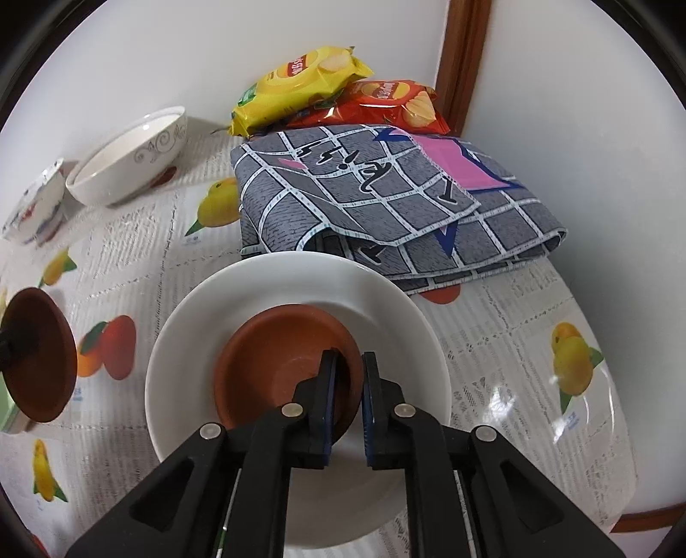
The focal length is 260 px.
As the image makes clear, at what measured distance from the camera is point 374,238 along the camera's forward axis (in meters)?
0.159

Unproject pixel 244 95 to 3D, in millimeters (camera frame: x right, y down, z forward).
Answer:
(-136, -256, 253)

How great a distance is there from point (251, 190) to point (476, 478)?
0.615 ft

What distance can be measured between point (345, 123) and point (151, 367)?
314mm

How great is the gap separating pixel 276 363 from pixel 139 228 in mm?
224

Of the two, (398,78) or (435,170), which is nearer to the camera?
(435,170)

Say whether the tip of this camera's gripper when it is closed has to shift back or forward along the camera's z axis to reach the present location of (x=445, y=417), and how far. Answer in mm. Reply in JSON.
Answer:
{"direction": "back", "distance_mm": 44}

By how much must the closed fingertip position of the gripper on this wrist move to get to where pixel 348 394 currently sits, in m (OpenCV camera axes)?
(-0.001, 0.005, -0.027)

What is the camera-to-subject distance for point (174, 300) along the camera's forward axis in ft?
0.544

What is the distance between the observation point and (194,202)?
0.222 meters

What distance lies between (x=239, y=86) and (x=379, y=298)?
0.418 m

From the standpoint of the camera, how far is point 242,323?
11.8cm

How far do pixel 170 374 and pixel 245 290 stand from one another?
52 mm

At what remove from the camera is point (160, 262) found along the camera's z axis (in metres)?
0.183

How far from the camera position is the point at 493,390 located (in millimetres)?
146

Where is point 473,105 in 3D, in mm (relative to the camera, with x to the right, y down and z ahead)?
(233, -350, 363)

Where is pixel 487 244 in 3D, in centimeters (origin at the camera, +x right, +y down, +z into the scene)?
(10.6, -3.7, 18.1)

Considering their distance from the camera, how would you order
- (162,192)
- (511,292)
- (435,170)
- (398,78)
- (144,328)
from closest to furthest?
(144,328) → (511,292) → (435,170) → (162,192) → (398,78)

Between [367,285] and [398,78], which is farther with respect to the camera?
[398,78]

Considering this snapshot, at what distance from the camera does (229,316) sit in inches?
4.48

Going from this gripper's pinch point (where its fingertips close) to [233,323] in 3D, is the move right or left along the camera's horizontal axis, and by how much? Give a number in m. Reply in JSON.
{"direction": "left", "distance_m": 0.055}

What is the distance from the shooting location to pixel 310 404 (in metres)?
0.082

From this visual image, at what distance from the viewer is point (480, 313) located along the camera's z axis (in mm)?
176

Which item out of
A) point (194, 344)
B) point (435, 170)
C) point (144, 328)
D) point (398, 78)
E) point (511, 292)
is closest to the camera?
point (194, 344)

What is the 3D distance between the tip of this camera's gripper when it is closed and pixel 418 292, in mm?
76

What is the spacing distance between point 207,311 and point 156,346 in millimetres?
29

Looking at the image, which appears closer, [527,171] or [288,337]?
[288,337]
